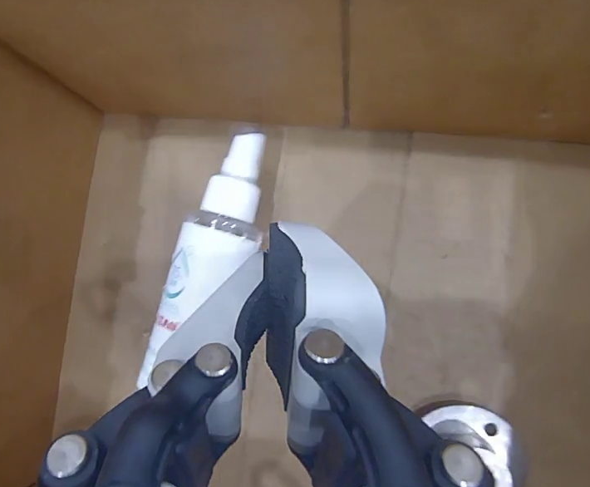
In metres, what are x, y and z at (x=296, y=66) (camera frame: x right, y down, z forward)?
(0.000, -0.070, 0.157)

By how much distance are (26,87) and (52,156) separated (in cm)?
3.5

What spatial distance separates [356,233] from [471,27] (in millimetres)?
104

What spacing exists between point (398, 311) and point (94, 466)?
0.157 metres

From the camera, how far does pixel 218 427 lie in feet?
0.275

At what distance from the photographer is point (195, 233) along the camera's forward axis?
0.177 meters

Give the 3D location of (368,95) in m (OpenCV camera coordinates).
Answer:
(0.031, -0.064, 0.174)

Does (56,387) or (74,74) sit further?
(56,387)

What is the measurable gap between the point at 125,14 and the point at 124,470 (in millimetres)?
143

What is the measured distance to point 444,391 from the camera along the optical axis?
0.189 m

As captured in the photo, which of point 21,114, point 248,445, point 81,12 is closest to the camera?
point 81,12

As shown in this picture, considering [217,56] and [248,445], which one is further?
[248,445]

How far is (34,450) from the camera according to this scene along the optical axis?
0.202 m

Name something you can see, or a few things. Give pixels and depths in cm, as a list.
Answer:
- white spray bottle (211, 245): 17.7 cm

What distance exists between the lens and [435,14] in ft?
0.395

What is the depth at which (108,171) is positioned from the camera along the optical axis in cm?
22.2

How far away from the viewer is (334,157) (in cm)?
20.9

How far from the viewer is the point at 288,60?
155 mm
